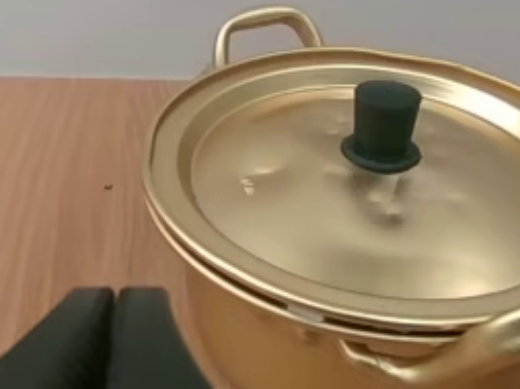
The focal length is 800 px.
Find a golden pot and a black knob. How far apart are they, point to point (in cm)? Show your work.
Golden pot: pixel (385, 250), depth ≈ 24.5 cm
Black knob: pixel (381, 128), depth ≈ 27.0 cm
Gap across the image ≈ 3.7 cm
Depth gap = 27.0 − 24.5 = 2.5 cm
Distance = √(gap across the image² + depth gap²) = √(3.7² + 2.5²) = 4.5 cm
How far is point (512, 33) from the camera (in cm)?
47.8
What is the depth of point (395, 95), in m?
0.272
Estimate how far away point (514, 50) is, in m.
0.484
